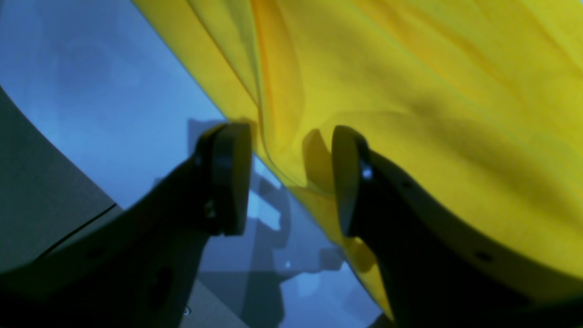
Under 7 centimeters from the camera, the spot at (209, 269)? no
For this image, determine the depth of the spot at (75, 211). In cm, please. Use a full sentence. The spot at (75, 211) sits 90.0 centimeters from the camera.
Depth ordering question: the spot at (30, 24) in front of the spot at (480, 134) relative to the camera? no
